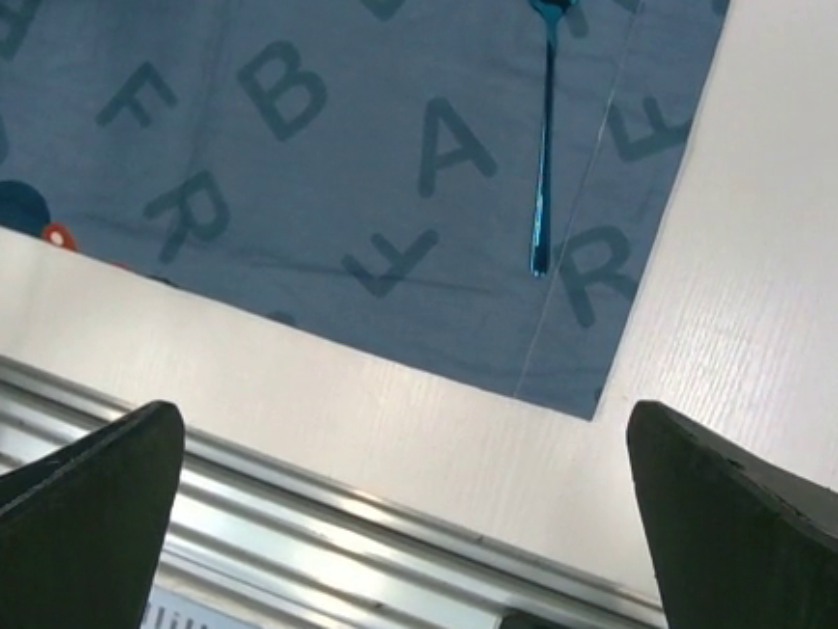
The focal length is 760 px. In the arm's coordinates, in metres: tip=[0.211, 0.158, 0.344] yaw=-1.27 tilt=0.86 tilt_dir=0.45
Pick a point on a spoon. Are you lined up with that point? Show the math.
Spoon: at (551, 29)
Spot straight below the gripper: (499, 324)
Error right in the image ≈ 0.031 m
Error up in the image ≈ 0.180 m
Image right, in the arm's axes = (cos(yaw), sin(yaw)) = (cos(-1.27), sin(-1.27)) = (0.296, -0.955)
Image up, in the arm's axes = (-sin(yaw), cos(yaw)) = (0.955, 0.296)
Move = error right × image right + error up × image up = 0.031 × (0.296, -0.955) + 0.180 × (0.955, 0.296) = (0.181, 0.024) m
Target = tip + move = (0.211, 0.158) + (0.181, 0.024) = (0.392, 0.182) m
Length of the move = √(0.181² + 0.024²) = 0.183 m
Lined up (within 0.02 m)? 0.183 ≥ 0.02, so no
